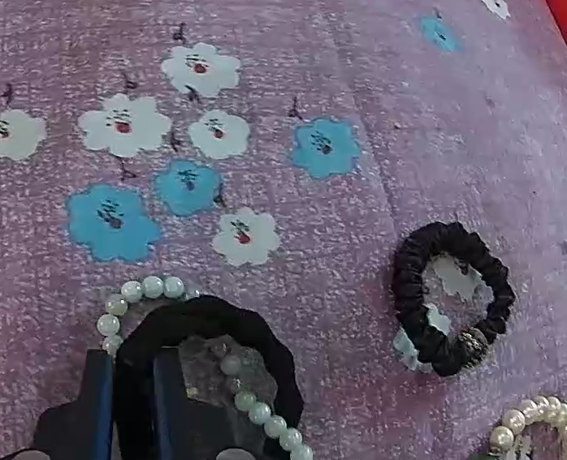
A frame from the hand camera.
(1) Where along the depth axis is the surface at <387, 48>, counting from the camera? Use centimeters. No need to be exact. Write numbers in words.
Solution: Twenty-one centimetres.
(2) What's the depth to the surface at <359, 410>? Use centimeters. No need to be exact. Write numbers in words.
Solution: Fifteen centimetres.
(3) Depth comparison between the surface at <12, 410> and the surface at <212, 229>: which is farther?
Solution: The surface at <212, 229>.
